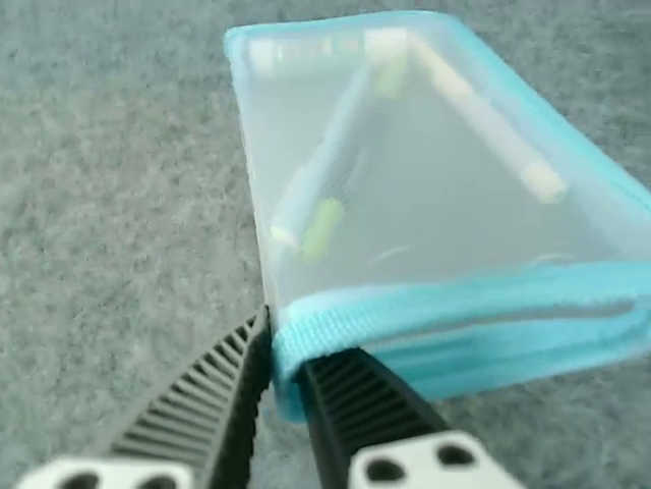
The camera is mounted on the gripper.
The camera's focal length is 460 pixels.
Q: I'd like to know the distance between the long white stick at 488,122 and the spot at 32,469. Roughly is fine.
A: 233 millimeters.
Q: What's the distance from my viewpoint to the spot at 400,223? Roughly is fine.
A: 186 millimeters.
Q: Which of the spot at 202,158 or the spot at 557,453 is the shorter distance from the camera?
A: The spot at 557,453.
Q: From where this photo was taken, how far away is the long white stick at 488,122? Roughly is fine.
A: 199 millimeters.
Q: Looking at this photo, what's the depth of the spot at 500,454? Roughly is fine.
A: 167 millimeters.
